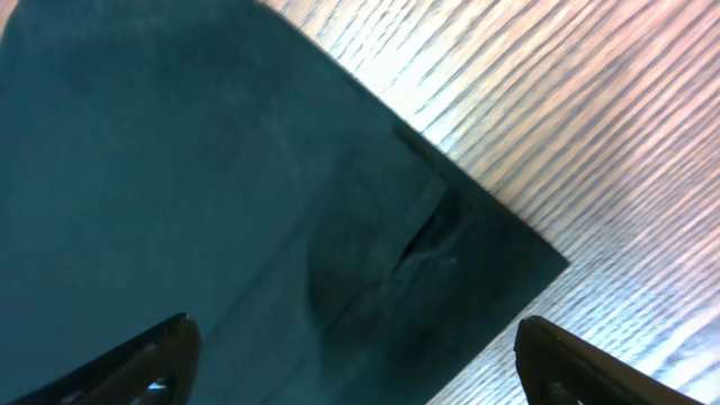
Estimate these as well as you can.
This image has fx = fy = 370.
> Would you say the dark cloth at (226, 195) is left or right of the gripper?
left
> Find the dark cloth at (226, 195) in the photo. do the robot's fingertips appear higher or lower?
lower
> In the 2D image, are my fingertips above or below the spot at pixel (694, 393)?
above
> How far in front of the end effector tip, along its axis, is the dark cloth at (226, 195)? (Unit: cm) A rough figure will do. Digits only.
10
